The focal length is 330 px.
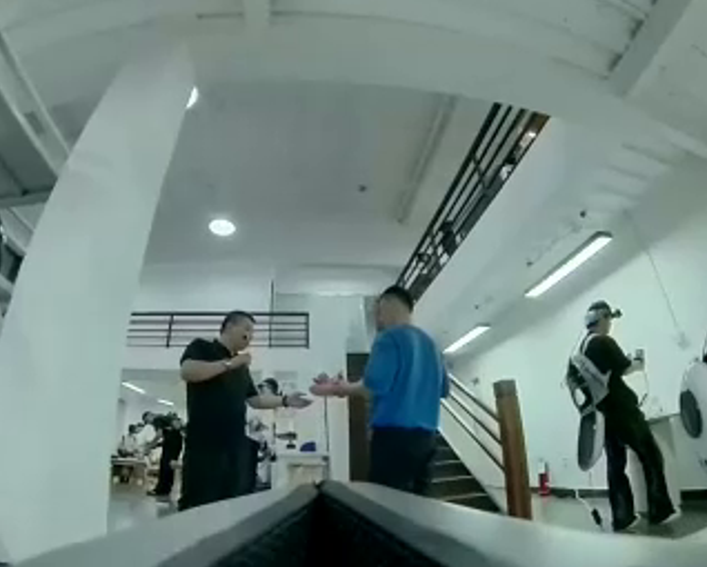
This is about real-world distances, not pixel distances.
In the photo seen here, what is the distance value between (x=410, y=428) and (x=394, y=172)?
5424 mm

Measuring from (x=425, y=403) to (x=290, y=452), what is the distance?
159.0 centimetres

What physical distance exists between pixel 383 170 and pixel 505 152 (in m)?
2.891

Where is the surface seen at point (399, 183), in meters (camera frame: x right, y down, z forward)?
(0.888, -1.923, 6.414)

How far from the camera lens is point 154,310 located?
6126 millimetres

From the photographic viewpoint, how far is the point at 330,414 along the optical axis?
2613 mm

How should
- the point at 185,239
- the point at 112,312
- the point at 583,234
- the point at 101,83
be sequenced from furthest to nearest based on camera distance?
the point at 185,239 > the point at 583,234 > the point at 101,83 > the point at 112,312

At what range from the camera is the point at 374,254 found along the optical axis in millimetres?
7324

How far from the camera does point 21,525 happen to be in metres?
0.365

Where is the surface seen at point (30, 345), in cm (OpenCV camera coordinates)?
(-70.9, 12.2, 53.1)

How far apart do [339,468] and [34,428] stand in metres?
2.217

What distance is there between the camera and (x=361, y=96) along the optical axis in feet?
15.475

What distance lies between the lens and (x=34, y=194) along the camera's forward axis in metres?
0.899

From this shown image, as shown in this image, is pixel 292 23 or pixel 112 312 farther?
pixel 292 23

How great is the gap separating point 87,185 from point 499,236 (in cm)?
326.2

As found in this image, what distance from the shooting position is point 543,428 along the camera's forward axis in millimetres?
3781

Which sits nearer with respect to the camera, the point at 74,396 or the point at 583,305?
the point at 74,396

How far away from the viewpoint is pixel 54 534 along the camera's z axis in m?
0.420

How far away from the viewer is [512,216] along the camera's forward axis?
2.979 metres

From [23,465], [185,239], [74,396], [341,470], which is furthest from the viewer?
[185,239]

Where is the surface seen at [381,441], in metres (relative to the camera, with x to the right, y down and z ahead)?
(0.145, 0.740, 1.477)

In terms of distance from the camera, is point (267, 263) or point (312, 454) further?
point (267, 263)

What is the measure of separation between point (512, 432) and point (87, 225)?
306.0cm
